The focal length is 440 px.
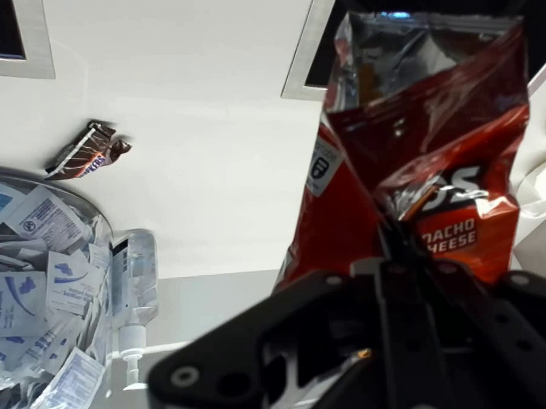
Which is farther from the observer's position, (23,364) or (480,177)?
(23,364)

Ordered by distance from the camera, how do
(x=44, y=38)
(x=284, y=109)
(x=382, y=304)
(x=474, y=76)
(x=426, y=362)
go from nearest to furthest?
(x=426, y=362), (x=382, y=304), (x=474, y=76), (x=44, y=38), (x=284, y=109)

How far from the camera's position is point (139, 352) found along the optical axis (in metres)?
0.496

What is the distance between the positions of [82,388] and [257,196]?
0.264 m

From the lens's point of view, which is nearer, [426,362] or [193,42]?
[426,362]

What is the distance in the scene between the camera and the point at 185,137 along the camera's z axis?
17.09 inches

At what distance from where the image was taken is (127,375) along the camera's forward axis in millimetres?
514

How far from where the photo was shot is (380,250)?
0.492 feet

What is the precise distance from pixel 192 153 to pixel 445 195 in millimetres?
342

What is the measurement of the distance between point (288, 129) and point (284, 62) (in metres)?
0.084

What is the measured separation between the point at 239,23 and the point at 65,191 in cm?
25.2

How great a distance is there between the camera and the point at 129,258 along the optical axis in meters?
0.537

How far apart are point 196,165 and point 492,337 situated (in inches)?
16.11

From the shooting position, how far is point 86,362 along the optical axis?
1.330ft

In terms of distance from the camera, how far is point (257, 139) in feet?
1.488

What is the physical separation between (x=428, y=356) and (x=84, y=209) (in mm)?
450

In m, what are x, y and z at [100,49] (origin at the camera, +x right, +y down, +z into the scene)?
(-0.127, -0.116, 0.342)

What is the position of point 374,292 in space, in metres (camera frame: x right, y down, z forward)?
(0.027, 0.024, 0.116)

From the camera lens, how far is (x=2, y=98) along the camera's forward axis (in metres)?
0.365

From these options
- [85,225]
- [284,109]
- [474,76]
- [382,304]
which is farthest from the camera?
[85,225]

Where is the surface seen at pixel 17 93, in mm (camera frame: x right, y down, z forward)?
(-197, -86, 363)

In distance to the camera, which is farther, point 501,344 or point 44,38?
point 44,38

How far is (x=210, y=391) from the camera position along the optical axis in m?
0.084
